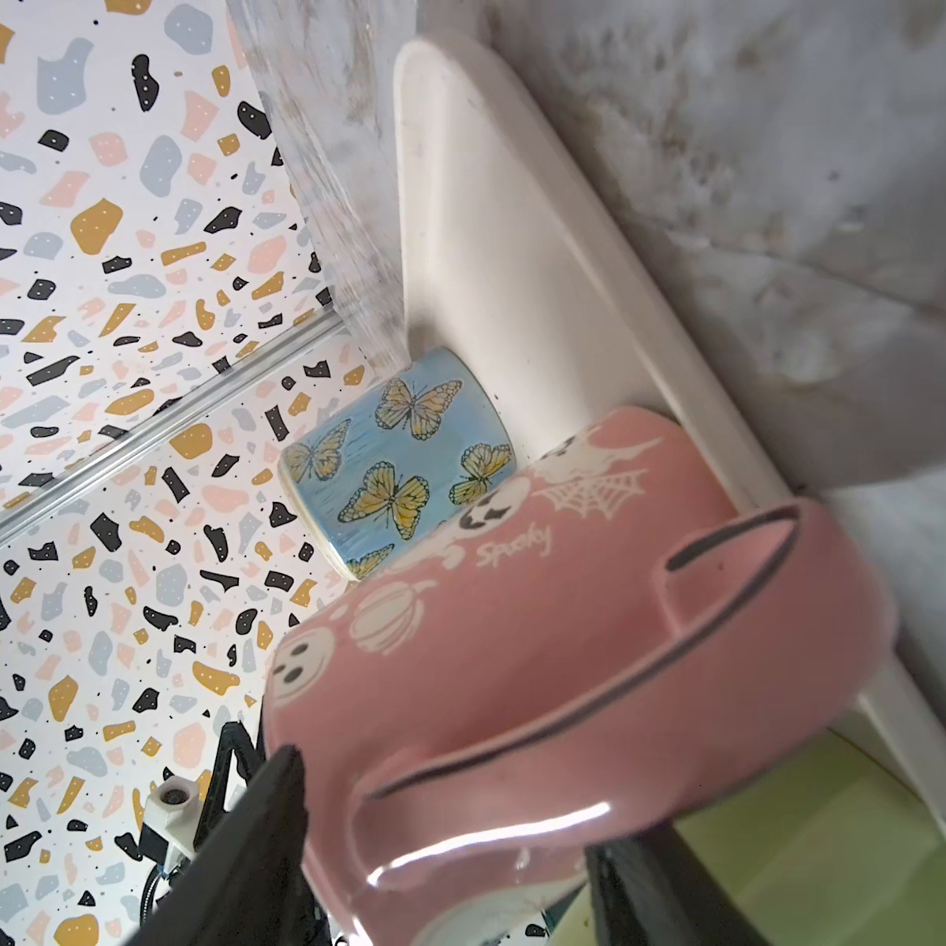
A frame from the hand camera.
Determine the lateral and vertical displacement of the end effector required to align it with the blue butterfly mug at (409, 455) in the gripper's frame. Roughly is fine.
Left by 2 cm, then down by 3 cm.
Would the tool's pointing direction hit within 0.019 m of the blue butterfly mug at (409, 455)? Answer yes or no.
No.
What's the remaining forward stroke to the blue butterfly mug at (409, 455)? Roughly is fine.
About 19 cm.
